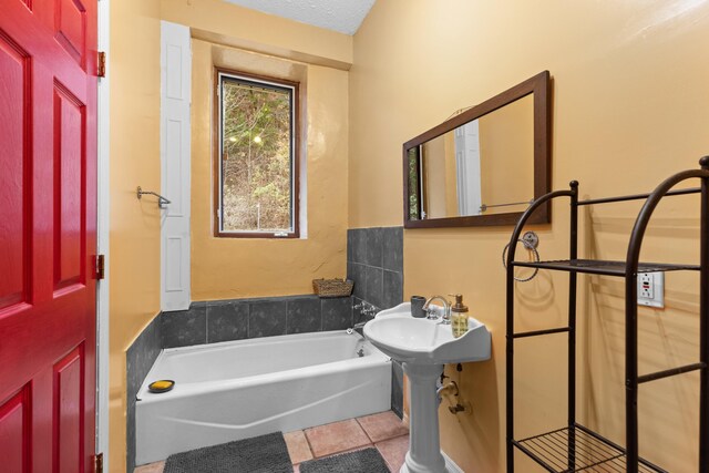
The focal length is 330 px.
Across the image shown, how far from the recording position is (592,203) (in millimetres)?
993

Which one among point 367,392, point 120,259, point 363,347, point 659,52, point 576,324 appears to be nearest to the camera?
point 659,52

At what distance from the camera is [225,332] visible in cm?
255

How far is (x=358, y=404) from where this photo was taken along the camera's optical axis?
2.13 m

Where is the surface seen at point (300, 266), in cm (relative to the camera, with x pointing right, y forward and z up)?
(-46, 284, -26)

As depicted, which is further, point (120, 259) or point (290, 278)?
point (290, 278)

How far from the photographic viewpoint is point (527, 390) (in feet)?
4.15

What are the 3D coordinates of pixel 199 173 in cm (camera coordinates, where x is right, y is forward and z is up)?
(-118, 252, 48)

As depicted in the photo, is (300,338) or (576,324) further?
(300,338)

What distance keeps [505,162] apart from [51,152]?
1.57 meters

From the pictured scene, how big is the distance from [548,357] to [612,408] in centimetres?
22

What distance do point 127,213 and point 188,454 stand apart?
1.30 m

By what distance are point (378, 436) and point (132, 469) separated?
128 cm

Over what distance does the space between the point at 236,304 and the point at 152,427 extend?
0.98 metres

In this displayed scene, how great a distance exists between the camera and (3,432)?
2.53 feet

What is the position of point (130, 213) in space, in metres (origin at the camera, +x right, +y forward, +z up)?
(-1.12, 1.64, 0.12)

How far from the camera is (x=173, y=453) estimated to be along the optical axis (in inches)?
68.9

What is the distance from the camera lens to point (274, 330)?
2.68 metres

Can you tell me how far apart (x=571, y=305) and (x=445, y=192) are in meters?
0.83

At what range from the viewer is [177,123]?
2383 mm

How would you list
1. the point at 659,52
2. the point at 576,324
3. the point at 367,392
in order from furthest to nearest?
the point at 367,392 → the point at 576,324 → the point at 659,52

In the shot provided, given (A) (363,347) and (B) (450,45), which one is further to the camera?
(A) (363,347)

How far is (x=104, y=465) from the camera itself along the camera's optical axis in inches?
51.3
